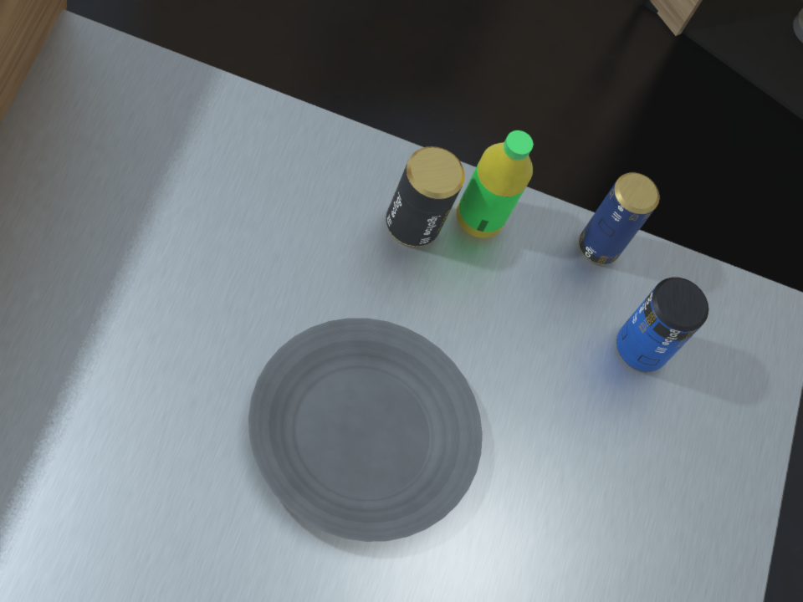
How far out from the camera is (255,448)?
148.9 centimetres

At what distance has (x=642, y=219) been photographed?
1.606m

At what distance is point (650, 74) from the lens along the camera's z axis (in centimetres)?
279.0

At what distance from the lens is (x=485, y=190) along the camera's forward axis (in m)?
1.601

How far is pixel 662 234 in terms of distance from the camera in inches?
103.69

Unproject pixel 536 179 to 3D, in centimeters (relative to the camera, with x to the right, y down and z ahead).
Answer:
(24.9, -22.4, 262.8)

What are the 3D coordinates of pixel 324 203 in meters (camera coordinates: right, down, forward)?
(-0.089, -0.113, 1.661)

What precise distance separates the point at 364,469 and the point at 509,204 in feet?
1.134

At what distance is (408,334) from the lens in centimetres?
158.4

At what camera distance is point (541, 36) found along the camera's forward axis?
2.775m

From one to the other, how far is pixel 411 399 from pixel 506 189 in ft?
0.837

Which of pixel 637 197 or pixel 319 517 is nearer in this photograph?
pixel 319 517

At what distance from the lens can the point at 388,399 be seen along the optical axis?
1567 millimetres

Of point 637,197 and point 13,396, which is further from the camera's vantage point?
point 637,197

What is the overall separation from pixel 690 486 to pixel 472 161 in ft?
3.707

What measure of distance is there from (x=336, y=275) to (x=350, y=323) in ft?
0.247

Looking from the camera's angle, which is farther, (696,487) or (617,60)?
(617,60)
